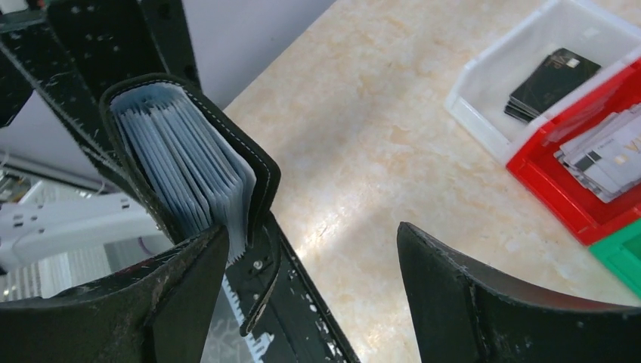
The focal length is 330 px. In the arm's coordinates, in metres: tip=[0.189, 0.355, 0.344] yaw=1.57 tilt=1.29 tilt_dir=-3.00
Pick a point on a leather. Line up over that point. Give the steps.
Leather: at (263, 165)
Going straight down, the gripper lands at: (420, 286)
Error right in the picture ≈ -0.008 m
Error up in the picture ≈ 0.020 m
Picture right, in the arm's axes = (cos(yaw), sin(yaw)) = (cos(1.57), sin(1.57)) = (0.001, 1.000)
Picture up, in the arm's axes = (-sin(yaw), cos(yaw)) = (-1.000, 0.001)
Move = error right × picture right + error up × picture up = -0.008 × (0.001, 1.000) + 0.020 × (-1.000, 0.001) = (-0.020, -0.008) m
Goal = tip + move = (0.189, 0.355) + (-0.020, -0.008) = (0.169, 0.347) m
Distance to move = √((-0.020)² + (-0.008)²) = 0.022 m
Lined up before the move (within 0.02 m)? 0.022 ≥ 0.02, so no
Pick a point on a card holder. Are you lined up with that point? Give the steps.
Card holder: at (205, 175)
Going straight down, the gripper lands at: (420, 286)
Error right in the picture ≈ -0.022 m
Error up in the picture ≈ 0.012 m
Picture right, in the arm's axes = (cos(yaw), sin(yaw)) = (cos(1.57), sin(1.57)) = (0.001, 1.000)
Picture up, in the arm's axes = (-sin(yaw), cos(yaw)) = (-1.000, 0.001)
Move = error right × picture right + error up × picture up = -0.022 × (0.001, 1.000) + 0.012 × (-1.000, 0.001) = (-0.012, -0.022) m
Goal = tip + move = (0.189, 0.355) + (-0.012, -0.022) = (0.177, 0.333) m
Distance to move = √((-0.012)² + (-0.022)²) = 0.025 m
Lined up (within 0.02 m)? 0.025 ≥ 0.02, so no
